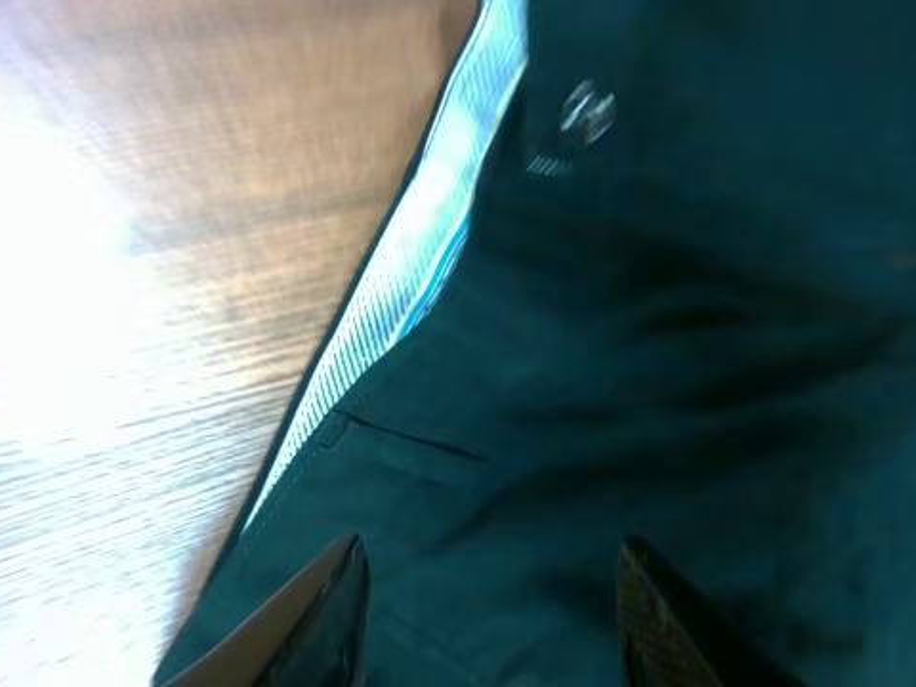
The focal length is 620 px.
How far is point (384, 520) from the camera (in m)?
0.20
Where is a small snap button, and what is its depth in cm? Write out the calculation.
Pixel: (586, 115)
Opposite edges: (572, 137), (599, 96)
Size in the image = sqrt((599 - 572)^2 + (137 - 96)^2) = 49 px
True size: about 1.6 cm
Depth = focal length * true size / size in the image = 620 * 1.6 / 49 = 20.2 cm
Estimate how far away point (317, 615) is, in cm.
6.9
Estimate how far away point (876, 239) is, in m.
0.23
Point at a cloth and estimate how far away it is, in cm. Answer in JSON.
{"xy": [752, 355], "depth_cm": 22.3}
